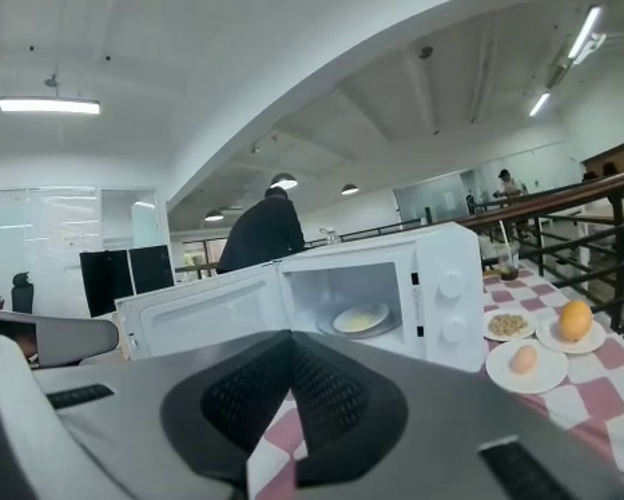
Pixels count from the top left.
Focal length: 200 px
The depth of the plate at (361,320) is 0.50 meters.
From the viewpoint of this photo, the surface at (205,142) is 1.96 meters away.
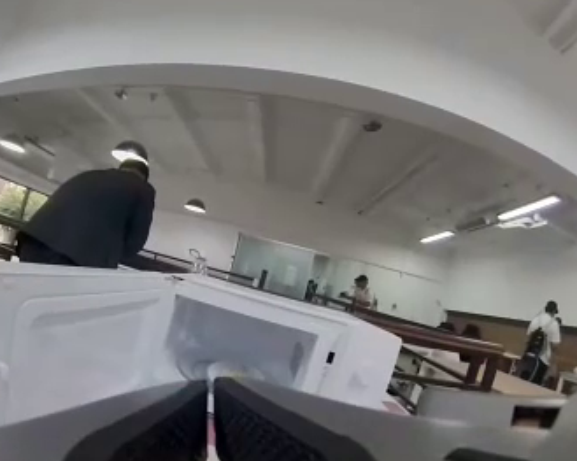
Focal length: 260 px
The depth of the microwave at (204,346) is 0.67 meters.
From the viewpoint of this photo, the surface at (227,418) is 0.09 meters away.
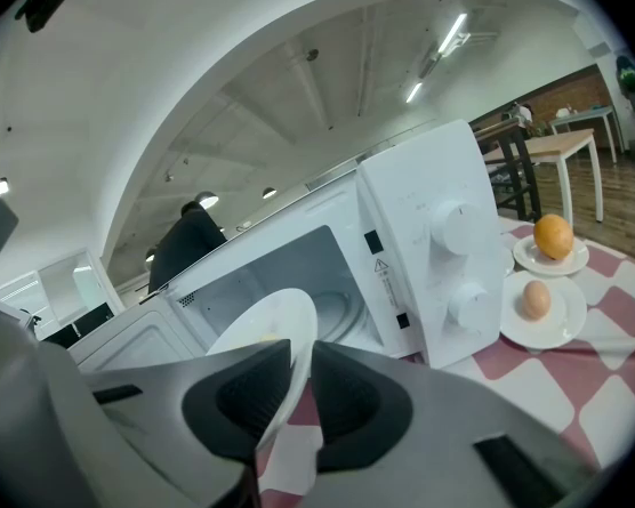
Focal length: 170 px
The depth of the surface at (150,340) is 0.17 meters.
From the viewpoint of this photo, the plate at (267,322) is 0.16 meters away.
